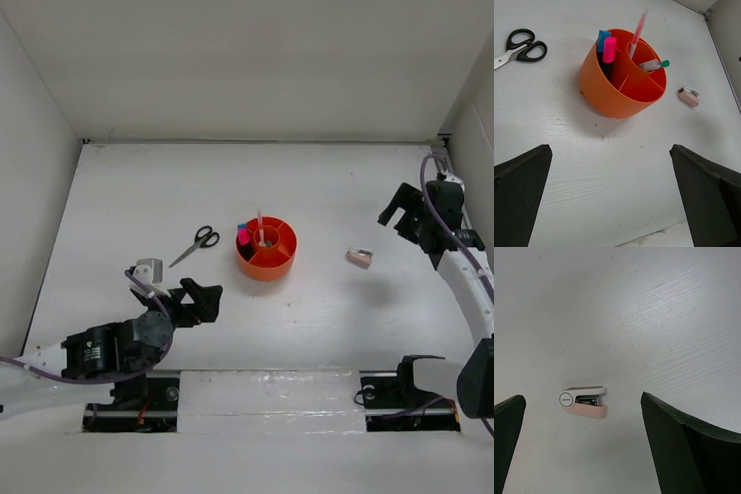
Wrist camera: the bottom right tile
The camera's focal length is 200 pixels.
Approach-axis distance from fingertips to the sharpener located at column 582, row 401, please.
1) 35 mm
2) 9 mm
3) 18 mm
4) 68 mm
4

